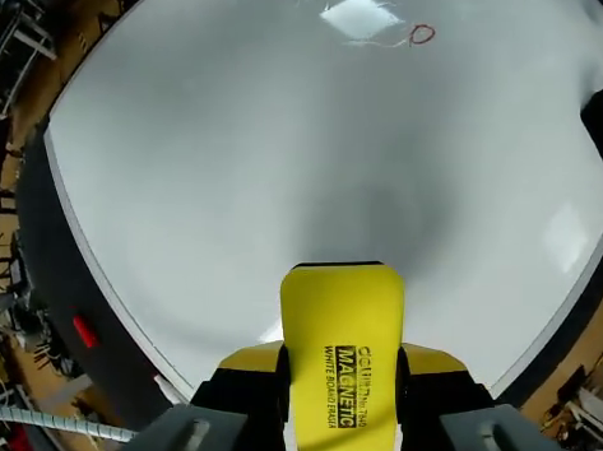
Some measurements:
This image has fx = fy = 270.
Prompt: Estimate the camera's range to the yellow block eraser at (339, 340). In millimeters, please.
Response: about 90 mm

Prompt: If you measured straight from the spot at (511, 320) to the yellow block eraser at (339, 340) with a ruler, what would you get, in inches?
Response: about 6.4 in

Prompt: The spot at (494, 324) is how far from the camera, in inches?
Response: about 6.1 in

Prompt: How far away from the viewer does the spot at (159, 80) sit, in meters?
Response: about 0.196 m

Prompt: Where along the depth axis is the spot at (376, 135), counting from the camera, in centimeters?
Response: about 16.8 cm

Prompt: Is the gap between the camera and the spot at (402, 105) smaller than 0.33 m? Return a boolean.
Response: true

